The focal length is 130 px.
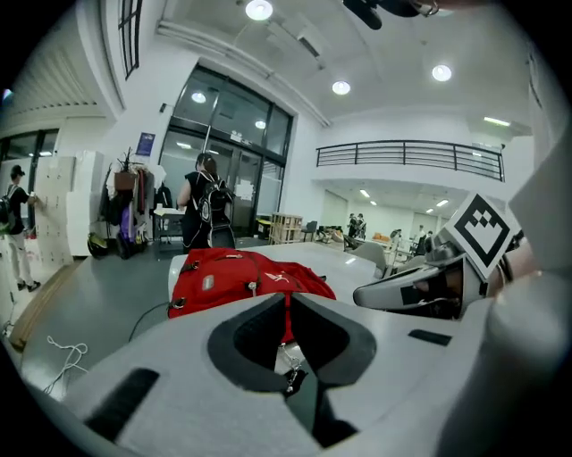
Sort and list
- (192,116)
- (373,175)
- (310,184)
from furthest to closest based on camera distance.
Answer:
1. (310,184)
2. (373,175)
3. (192,116)

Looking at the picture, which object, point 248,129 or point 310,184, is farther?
point 310,184

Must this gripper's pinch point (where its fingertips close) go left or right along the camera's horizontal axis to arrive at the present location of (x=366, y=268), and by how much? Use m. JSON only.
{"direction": "right", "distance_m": 0.512}

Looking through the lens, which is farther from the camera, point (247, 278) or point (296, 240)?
point (296, 240)

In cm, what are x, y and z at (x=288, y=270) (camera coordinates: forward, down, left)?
(53.8, 17.5, -0.7)

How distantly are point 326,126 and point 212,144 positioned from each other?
4.478m

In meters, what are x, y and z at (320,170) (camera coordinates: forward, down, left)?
(4.806, -2.212, -1.281)

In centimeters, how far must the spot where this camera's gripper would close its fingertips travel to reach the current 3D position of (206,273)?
26.2

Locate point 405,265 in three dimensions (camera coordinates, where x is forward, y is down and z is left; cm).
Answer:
(117.1, 40.9, -129.8)

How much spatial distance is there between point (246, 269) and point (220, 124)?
390.4 centimetres

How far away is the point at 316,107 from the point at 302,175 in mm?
2808

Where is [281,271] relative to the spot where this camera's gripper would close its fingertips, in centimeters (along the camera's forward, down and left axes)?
(36.8, 10.5, 2.5)

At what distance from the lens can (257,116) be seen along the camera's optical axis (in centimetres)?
332.1

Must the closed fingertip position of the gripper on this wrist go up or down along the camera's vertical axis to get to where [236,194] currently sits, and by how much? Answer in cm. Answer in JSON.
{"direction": "up", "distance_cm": 97.0}

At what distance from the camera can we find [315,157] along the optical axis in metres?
4.924

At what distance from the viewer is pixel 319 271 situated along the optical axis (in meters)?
0.660

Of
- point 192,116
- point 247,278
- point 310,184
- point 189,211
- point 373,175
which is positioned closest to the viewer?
point 247,278

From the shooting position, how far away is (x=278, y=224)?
308.7 centimetres

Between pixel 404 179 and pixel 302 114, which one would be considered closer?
pixel 404 179

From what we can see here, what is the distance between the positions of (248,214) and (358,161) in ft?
12.859

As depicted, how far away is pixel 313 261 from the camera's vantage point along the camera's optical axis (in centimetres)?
80.4

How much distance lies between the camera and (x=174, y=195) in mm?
2389

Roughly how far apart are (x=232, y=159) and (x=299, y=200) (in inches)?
102.25

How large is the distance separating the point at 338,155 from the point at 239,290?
530.4 centimetres

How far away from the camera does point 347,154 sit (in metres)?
4.111

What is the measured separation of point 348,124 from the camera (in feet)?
13.283

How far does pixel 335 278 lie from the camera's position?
60.6 cm
